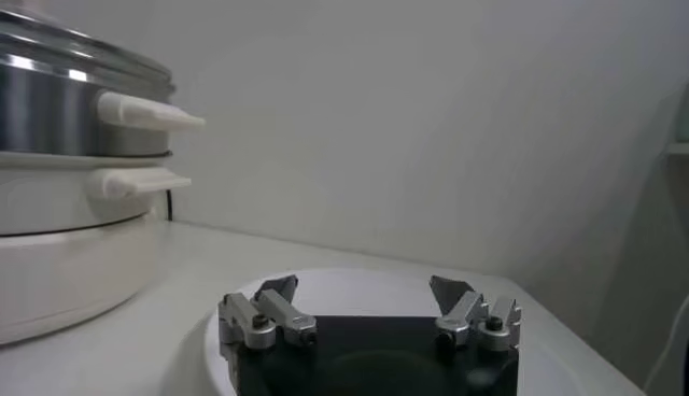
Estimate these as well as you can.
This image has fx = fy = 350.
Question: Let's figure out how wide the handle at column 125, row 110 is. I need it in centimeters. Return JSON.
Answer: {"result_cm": 2.4}

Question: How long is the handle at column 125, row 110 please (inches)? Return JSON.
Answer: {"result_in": 3.6}

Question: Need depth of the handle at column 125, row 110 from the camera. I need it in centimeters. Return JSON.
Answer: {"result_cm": 27.4}

